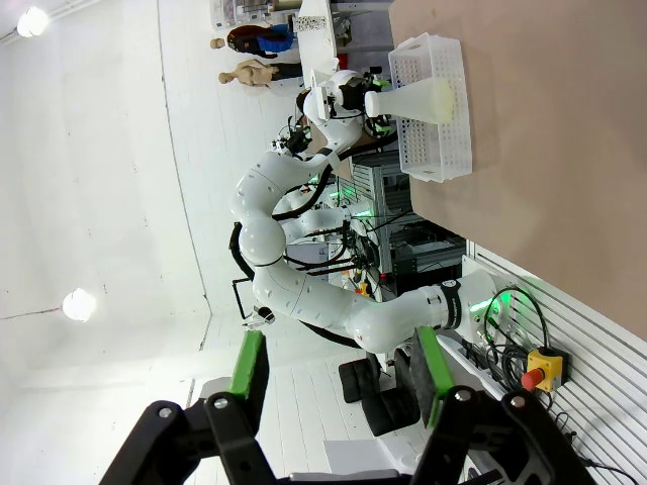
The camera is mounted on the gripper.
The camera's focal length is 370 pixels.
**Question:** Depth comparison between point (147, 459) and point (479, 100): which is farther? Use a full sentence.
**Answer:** Looking at point (147, 459) and point (479, 100), the one further back is point (479, 100).

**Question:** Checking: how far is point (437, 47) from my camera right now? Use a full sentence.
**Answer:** The camera's distance to point (437, 47) comes out to 581 millimetres.

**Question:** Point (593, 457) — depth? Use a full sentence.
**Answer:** In this image, the depth of point (593, 457) is roughly 513 millimetres.

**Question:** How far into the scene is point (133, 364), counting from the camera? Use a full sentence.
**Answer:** Point (133, 364) sits 3712 millimetres from the camera.

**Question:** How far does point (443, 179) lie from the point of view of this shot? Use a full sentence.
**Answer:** The distance from the camera to point (443, 179) is 654 millimetres.

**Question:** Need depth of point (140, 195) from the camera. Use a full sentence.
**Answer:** The camera is separated from point (140, 195) by 4259 millimetres.

